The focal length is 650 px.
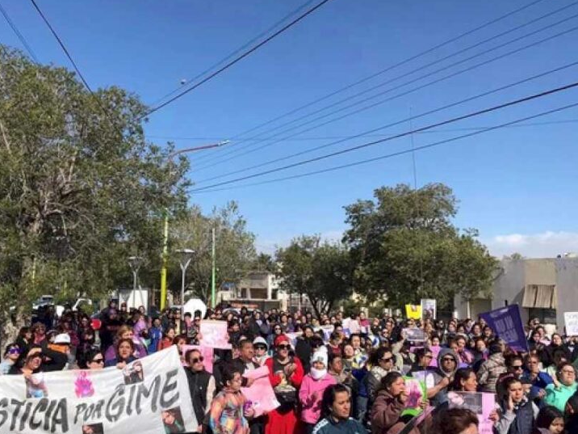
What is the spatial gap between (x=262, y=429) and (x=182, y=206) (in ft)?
24.3

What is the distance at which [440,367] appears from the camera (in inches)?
360

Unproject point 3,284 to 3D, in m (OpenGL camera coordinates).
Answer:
(-5.08, -1.20, -11.23)

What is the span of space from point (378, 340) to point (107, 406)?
9312mm

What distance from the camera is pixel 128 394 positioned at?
718 cm

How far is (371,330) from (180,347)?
1139 centimetres

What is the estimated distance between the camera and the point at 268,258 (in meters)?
61.9

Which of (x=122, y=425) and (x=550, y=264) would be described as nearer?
(x=122, y=425)

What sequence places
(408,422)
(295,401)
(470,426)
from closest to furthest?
(470,426) < (408,422) < (295,401)

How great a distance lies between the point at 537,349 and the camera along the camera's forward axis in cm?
1175

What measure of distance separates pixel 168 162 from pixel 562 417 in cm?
1054

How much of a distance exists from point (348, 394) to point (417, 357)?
4876 mm

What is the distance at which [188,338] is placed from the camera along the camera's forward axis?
13.2 m

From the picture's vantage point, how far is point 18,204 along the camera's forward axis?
1098 centimetres

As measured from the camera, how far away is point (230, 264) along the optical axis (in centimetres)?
4606

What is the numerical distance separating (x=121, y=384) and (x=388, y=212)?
3826 centimetres

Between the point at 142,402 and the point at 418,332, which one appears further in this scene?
the point at 418,332

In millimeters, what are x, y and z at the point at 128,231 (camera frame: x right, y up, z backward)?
(-3428, -312, -13700)

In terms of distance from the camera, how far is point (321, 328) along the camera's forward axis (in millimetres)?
17190

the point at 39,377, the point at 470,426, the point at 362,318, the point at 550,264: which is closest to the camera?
the point at 470,426

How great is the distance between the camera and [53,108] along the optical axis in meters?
11.8

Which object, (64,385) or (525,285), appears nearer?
(64,385)

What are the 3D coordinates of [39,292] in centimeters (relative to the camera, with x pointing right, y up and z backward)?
(-440, -134, -1116)
